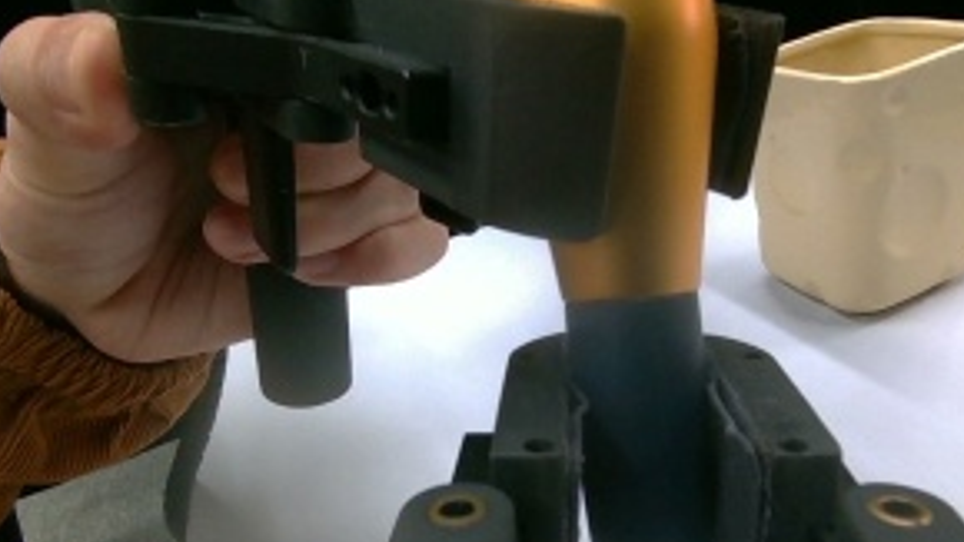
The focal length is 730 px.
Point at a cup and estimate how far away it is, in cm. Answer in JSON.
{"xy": [882, 94], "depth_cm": 26.8}
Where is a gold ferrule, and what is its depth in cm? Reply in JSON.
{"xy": [643, 261], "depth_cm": 7.7}
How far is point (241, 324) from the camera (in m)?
0.204
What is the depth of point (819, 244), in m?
0.318
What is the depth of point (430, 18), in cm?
7.9
